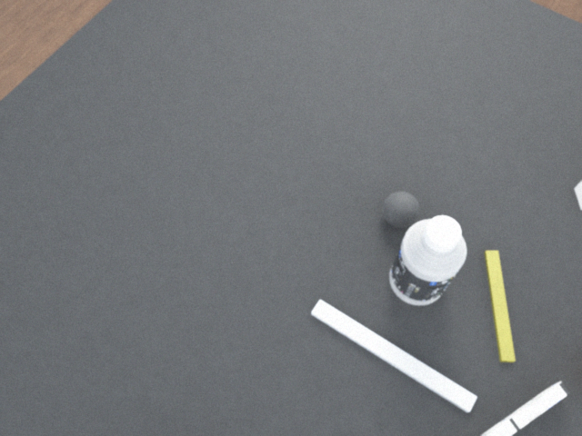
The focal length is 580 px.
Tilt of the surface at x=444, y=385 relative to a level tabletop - 0°
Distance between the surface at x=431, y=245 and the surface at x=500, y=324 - 15 centimetres
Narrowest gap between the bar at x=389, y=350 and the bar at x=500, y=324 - 5 centimetres
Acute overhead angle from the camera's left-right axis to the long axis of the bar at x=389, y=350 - 33°
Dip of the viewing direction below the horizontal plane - 64°
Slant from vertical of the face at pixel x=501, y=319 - 89°
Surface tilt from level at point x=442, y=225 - 0°
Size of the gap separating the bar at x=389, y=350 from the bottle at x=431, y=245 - 5 centimetres
